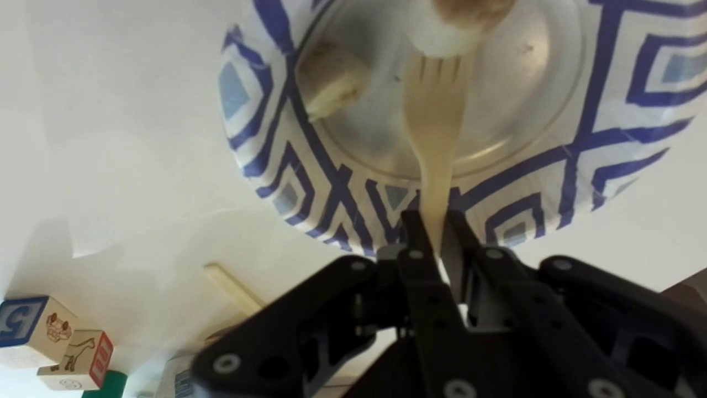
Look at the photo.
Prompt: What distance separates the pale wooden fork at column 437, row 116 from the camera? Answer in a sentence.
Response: Relative to the camera, the pale wooden fork at column 437, row 116 sits at a depth of 0.163 meters.

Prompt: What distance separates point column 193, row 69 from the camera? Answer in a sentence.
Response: Relative to the camera, point column 193, row 69 sits at a depth of 0.145 meters.

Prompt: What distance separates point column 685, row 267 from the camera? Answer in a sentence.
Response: Relative to the camera, point column 685, row 267 sits at a depth of 0.289 meters.

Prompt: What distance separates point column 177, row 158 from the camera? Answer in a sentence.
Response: Relative to the camera, point column 177, row 158 sits at a depth of 0.175 meters.

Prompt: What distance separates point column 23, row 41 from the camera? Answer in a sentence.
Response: Relative to the camera, point column 23, row 41 sits at a depth of 0.133 meters.

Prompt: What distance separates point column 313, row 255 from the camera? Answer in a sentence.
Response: Relative to the camera, point column 313, row 255 sits at a depth of 0.236 meters.

